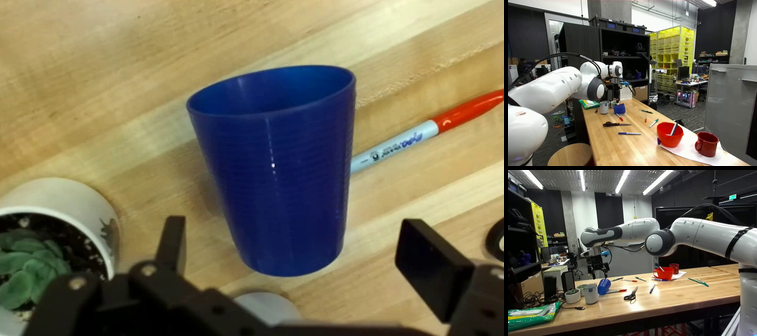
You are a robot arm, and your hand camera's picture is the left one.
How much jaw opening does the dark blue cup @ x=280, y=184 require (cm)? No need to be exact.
7 cm

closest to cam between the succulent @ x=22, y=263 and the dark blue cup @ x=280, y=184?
the dark blue cup

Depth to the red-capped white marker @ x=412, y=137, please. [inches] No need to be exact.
10 in

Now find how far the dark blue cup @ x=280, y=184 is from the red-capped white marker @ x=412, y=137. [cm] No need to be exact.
12 cm

